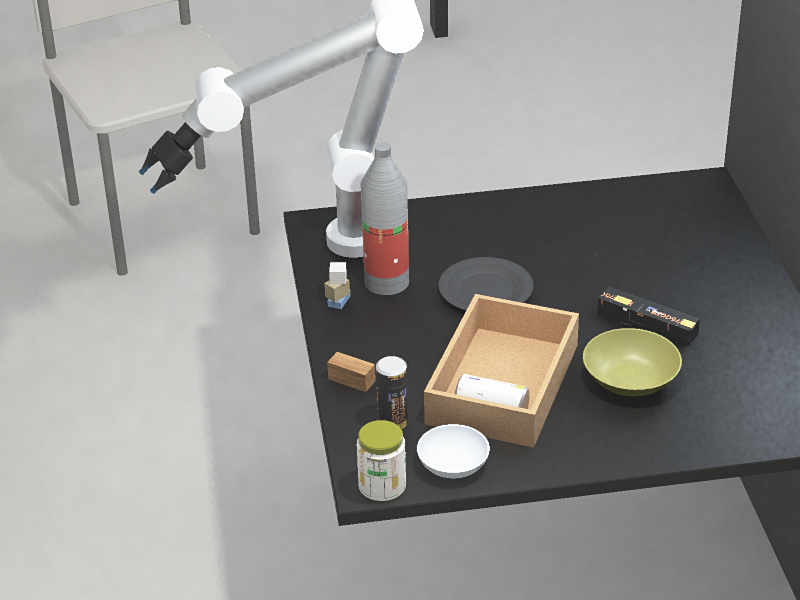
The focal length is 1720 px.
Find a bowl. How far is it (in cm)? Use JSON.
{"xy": [632, 361], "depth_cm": 316.3}
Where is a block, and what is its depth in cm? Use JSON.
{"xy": [351, 371], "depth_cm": 310.6}
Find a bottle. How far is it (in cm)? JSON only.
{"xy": [385, 224], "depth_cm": 325.3}
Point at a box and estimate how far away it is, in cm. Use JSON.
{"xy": [648, 316], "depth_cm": 321.9}
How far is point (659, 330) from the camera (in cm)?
322.1
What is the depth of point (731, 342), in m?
3.211
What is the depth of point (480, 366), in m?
3.164
